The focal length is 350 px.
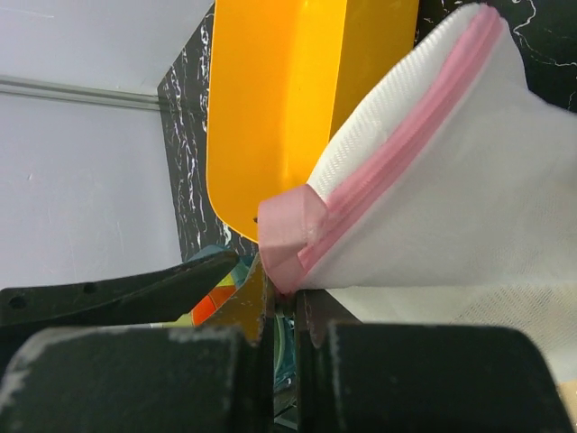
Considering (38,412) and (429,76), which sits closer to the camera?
(38,412)

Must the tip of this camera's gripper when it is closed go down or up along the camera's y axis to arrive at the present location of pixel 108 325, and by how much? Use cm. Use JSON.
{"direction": "down", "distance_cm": 3.9}

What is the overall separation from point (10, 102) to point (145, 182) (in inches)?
12.13

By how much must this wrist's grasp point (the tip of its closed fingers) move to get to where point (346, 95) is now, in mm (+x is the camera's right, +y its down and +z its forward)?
(45, -118, 129)

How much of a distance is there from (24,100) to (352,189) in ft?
2.964

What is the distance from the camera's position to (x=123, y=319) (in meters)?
0.200

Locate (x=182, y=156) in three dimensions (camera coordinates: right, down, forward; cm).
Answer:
(-24.6, -14.3, 79.2)

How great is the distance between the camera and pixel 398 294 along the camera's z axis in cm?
14.2

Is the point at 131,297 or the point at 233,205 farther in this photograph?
the point at 233,205

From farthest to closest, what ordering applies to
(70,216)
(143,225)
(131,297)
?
(143,225), (70,216), (131,297)

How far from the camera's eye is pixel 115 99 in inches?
33.66

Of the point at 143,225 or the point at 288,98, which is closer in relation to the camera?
the point at 288,98

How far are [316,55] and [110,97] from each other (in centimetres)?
63.1

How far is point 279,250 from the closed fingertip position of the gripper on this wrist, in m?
0.045

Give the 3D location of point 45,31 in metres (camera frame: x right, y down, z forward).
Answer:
(-0.446, -0.342, 0.632)

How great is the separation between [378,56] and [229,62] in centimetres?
20.0

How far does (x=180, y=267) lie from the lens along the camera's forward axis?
7.93 inches

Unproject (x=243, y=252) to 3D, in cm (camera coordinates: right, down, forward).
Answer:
(-8.4, 5.5, 61.8)

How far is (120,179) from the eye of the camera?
2.749ft

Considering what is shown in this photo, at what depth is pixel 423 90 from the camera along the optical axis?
0.378ft

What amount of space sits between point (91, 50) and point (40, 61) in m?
0.107

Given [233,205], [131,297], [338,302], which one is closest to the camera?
[338,302]

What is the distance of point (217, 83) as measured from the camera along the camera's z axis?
1.383 ft

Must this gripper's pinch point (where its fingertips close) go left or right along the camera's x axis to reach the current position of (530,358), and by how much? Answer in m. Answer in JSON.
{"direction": "right", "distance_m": 0.024}

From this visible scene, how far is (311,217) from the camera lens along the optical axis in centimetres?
10.5

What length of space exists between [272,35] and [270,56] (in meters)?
0.024

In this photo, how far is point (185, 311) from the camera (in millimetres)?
225
